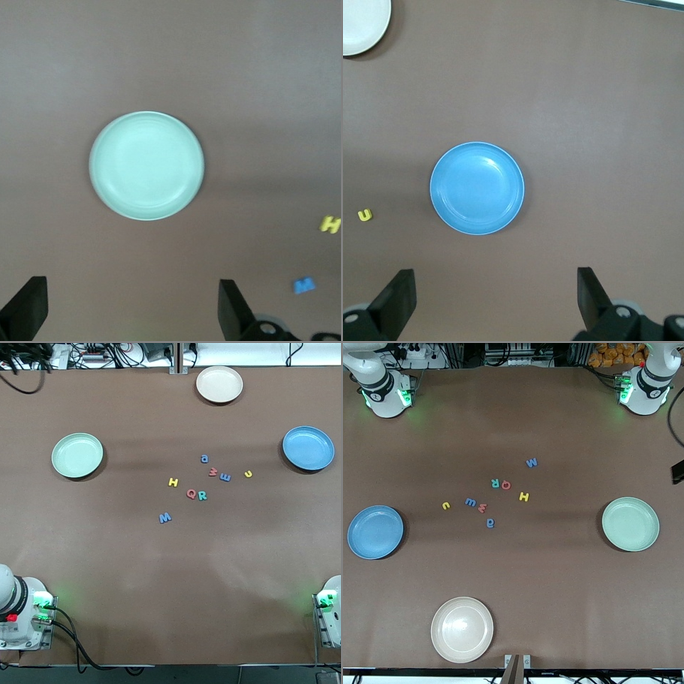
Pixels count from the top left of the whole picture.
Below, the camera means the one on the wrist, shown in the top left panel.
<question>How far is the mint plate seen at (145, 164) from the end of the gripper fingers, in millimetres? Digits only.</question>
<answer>387</answer>
